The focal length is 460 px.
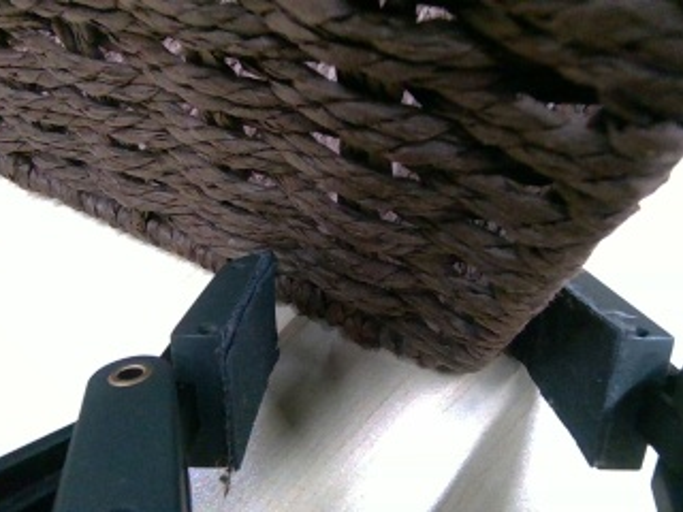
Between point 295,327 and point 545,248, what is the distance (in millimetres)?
61

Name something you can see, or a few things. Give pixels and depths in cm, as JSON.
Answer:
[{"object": "basket", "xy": [417, 214], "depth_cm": 7.2}]

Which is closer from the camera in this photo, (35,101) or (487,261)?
(487,261)

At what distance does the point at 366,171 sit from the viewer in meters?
0.07

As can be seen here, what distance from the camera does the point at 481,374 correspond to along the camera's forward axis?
97 millimetres

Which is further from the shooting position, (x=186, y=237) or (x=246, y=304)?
(x=186, y=237)

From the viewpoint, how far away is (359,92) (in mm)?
63

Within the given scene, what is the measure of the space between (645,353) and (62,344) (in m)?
0.12

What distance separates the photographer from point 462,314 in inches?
3.22

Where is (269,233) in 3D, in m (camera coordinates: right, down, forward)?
(-0.014, -0.004, 0.093)

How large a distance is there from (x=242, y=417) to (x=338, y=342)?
3.2 centimetres

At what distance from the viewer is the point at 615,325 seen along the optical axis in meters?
0.07

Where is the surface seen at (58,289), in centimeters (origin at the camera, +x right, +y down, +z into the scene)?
(-7.2, 0.8, 12.0)

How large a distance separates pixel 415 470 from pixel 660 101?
75 millimetres

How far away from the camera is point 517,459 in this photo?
3.47 inches

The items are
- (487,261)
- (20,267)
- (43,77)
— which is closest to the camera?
(487,261)

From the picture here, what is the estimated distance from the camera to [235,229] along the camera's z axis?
3.85 inches

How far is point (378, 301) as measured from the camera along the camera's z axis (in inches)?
3.52
